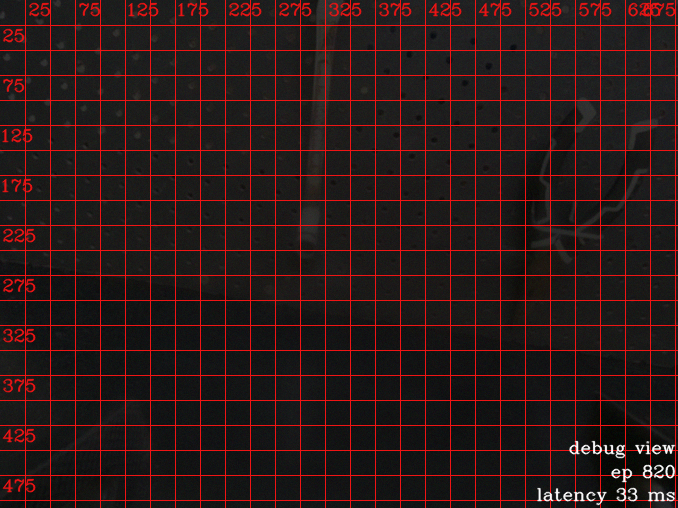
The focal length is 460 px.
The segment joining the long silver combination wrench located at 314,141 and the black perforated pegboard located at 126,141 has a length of 14 cm.
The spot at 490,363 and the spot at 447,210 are 12 cm apart.
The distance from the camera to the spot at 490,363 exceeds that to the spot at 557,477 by 7 cm.
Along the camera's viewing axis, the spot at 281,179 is 33 cm out.
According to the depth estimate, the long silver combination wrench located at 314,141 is 31 cm from the camera.
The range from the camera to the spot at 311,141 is 31 cm.
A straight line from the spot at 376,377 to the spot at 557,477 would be 12 cm long.
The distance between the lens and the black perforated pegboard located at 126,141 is 33 cm.
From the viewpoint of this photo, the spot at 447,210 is 33 cm away.
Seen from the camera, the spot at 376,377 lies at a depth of 31 cm.
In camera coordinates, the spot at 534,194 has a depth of 31 cm.
